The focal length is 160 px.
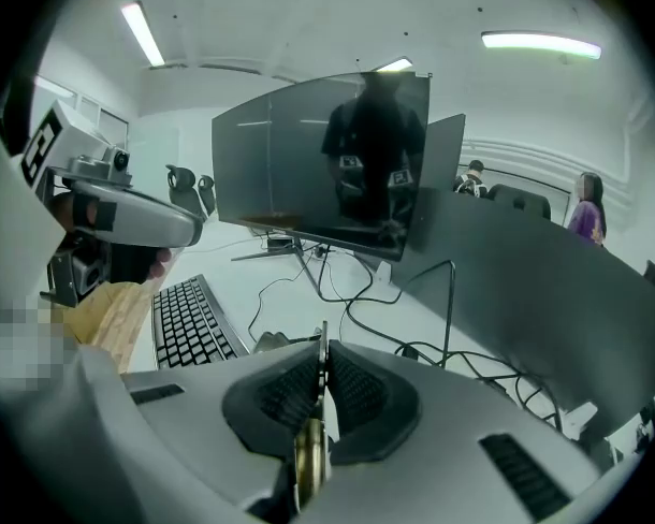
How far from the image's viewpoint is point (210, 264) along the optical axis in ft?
1.45

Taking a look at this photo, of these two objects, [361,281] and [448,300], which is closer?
[448,300]

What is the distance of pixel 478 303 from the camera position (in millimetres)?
224

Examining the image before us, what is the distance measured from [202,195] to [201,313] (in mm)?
1938

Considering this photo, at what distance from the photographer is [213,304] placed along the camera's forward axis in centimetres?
26.8

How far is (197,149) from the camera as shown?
6.870 feet

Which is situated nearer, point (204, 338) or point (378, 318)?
point (204, 338)

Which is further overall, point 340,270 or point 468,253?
point 340,270

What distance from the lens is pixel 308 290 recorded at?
0.38 m

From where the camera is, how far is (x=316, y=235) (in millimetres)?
380

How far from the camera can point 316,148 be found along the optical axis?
0.29 meters

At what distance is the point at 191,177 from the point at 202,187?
2.814 ft

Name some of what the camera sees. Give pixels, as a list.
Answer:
- metal clip [307,464]

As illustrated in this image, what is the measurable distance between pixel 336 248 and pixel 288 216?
257mm

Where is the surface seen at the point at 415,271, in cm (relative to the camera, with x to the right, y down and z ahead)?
(19.8, 2.1, 33.9)

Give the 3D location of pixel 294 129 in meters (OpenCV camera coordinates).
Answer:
(-0.071, -0.285, 0.288)

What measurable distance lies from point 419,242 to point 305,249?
36.5 cm

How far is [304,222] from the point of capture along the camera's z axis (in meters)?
0.38
